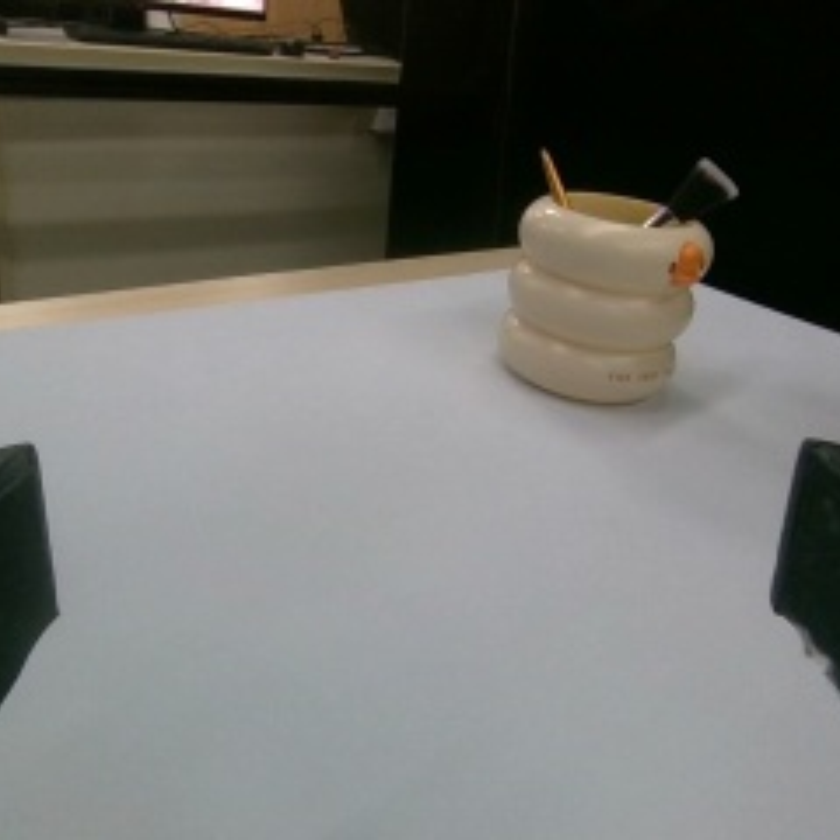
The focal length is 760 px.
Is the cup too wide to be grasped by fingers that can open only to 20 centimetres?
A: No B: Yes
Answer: A: No
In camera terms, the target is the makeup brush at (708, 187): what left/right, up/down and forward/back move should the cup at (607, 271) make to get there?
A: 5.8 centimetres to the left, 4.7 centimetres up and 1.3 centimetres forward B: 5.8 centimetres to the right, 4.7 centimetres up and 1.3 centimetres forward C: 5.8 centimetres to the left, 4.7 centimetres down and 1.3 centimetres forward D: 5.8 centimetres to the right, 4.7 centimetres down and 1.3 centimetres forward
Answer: B: 5.8 centimetres to the right, 4.7 centimetres up and 1.3 centimetres forward
